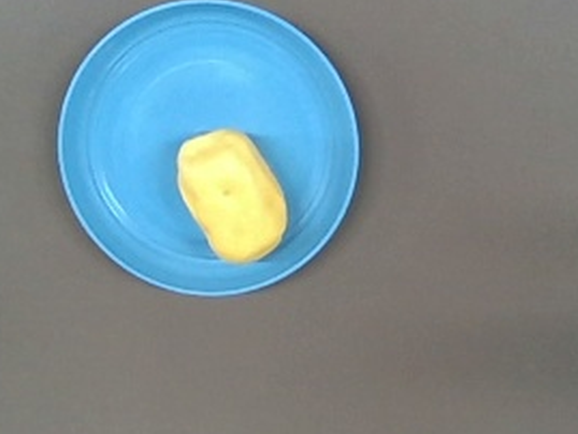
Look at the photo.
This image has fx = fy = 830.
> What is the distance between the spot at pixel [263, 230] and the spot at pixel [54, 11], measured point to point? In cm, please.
About 20.1cm.
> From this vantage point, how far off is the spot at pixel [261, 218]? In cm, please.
It's about 53.7cm away.
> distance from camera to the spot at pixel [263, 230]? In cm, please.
The spot at pixel [263, 230] sits about 54.0cm away.
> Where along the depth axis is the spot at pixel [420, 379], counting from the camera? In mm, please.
Around 605mm.
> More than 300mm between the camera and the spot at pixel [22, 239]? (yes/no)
yes
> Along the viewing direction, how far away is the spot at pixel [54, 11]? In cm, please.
Somewhere near 55.3cm.
